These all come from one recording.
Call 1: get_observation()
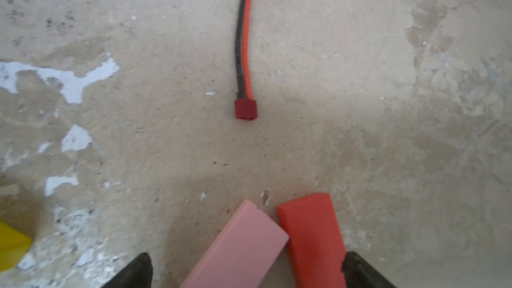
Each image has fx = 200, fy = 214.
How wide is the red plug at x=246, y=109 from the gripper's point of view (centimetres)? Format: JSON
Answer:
{"value_cm": 1.3}
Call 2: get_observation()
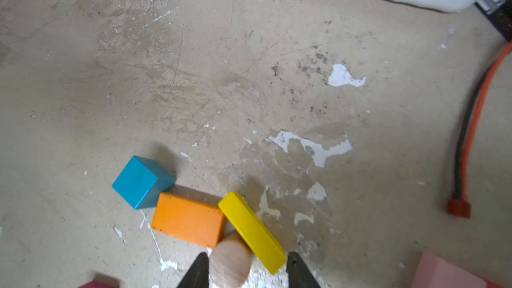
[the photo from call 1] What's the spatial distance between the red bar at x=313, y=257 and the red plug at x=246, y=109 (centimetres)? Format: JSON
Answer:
{"value_cm": 8.7}
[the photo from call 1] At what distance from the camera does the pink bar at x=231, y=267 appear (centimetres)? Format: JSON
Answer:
{"value_cm": 10.0}
